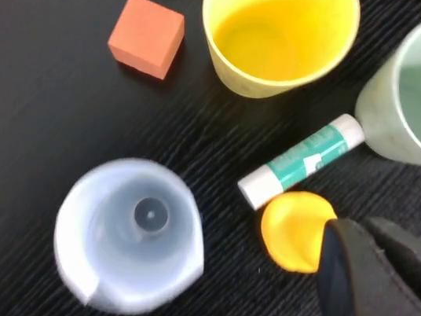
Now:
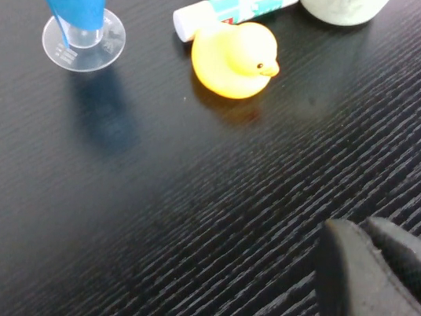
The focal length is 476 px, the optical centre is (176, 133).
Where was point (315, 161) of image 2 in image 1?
out of view
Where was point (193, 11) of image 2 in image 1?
[255, 187]
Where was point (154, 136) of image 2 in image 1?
out of view
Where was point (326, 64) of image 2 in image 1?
[390, 208]
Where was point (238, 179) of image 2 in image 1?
out of view
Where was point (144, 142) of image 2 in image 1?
out of view
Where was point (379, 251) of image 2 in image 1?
on the gripper
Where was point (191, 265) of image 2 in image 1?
out of view
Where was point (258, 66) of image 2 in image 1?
hidden
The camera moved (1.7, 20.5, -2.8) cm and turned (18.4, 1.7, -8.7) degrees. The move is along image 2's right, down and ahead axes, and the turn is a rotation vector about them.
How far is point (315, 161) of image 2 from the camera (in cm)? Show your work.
In image 1: out of view, so can't triangulate
Depth by eye ≈ 27.1 cm
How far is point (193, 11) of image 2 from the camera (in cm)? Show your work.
In image 1: (255, 187)
Lens distortion: small
Without the rotation = (255, 187) rotated by (-18.4, -1.7, 8.7) degrees = (225, 364)
Disparity in y = 364 − 11 = 353 px
Pixels from centre = 364 − 133 = 231 px
Depth = (focal length × move down − pixels from centre × move ahead) / disparity = (476 × 20.5 − 231 × (-2.8)) / 353 = (9758 − (-646.8)) / 353 = 10404.8 / 353 = 29.5 cm
